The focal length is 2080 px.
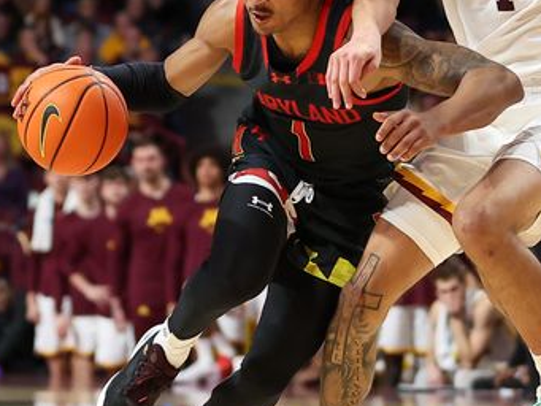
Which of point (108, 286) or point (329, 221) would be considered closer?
point (329, 221)

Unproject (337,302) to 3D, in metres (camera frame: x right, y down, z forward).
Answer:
(0.20, 0.30, 6.38)

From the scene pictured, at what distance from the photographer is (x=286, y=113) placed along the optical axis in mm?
6287

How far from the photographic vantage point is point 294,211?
6.26 meters

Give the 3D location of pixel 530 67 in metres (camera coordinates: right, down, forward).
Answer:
(0.78, -0.41, 6.23)

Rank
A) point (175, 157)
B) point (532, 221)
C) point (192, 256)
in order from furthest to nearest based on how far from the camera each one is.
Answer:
point (175, 157), point (192, 256), point (532, 221)

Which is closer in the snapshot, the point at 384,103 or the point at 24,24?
the point at 384,103

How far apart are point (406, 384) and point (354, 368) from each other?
26.5 ft

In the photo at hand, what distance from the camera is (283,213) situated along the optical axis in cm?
616

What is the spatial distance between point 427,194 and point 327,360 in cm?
58

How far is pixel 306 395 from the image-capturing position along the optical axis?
1347cm

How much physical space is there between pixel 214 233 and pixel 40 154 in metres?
0.56

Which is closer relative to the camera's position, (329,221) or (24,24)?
(329,221)

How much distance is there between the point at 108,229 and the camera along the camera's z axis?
15757 mm

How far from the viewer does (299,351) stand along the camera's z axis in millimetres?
6260

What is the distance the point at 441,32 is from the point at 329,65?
13.2 meters

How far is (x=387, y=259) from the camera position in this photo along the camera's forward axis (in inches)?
239

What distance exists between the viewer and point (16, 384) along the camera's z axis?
14.7m

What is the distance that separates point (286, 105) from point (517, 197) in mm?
811

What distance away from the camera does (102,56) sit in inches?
737

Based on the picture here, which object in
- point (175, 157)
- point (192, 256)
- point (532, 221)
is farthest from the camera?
point (175, 157)

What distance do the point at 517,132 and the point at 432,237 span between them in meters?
0.43

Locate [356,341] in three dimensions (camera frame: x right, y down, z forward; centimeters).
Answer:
(25, 41, 615)
